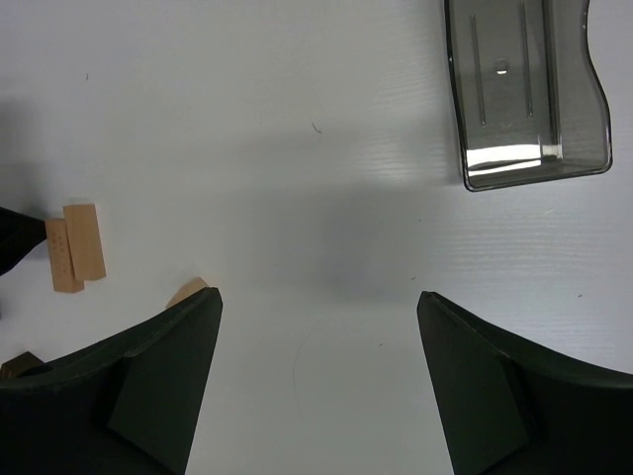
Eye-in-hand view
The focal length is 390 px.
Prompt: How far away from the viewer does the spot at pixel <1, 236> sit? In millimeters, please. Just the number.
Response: 339

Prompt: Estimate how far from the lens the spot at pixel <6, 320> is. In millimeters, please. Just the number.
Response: 437

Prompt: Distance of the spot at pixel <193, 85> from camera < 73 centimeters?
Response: Yes.

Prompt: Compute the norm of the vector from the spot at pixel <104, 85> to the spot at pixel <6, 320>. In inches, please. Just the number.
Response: 11.6

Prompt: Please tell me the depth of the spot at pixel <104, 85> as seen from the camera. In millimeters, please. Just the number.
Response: 349

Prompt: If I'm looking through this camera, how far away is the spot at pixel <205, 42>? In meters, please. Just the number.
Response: 0.320

